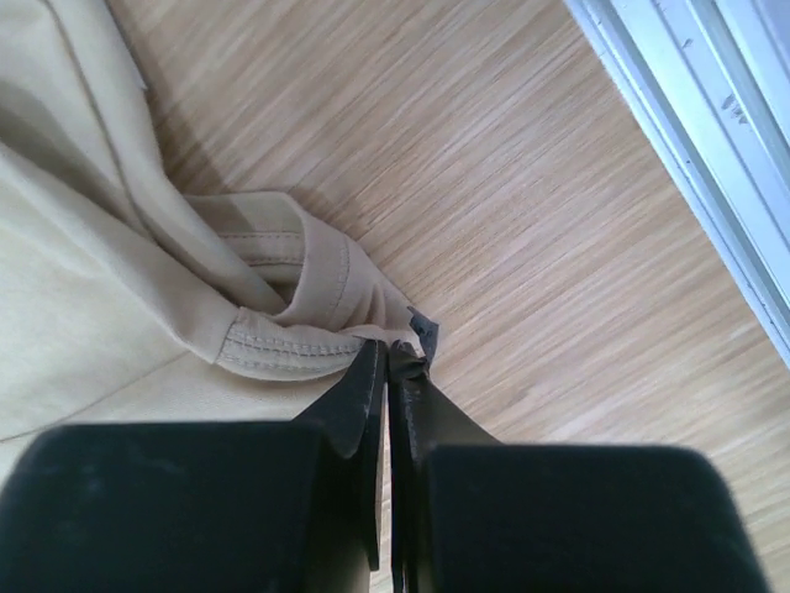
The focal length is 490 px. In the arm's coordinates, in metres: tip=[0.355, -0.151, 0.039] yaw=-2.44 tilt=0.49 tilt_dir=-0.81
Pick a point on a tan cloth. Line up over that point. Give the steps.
Tan cloth: at (141, 287)
Where the gripper would land: (389, 335)
Offset right in the image ≈ -0.079 m
Offset up in the image ≈ 0.018 m
Image right, in the arm's axes = (cos(yaw), sin(yaw)) = (cos(-2.44), sin(-2.44)) = (-0.764, -0.645)
Image up, in the arm's axes = (-sin(yaw), cos(yaw)) = (0.645, -0.764)
Move = offset right * image right + offset up * image up = -0.079 * (-0.764, -0.645) + 0.018 * (0.645, -0.764) = (0.072, 0.037) m
Target = tip + move = (0.355, -0.151) + (0.072, 0.037) = (0.427, -0.114) m
Length of the move = sqrt(0.072^2 + 0.037^2) = 0.081 m
Lined up before moving (within 0.02 m)? 0.081 >= 0.02, so no
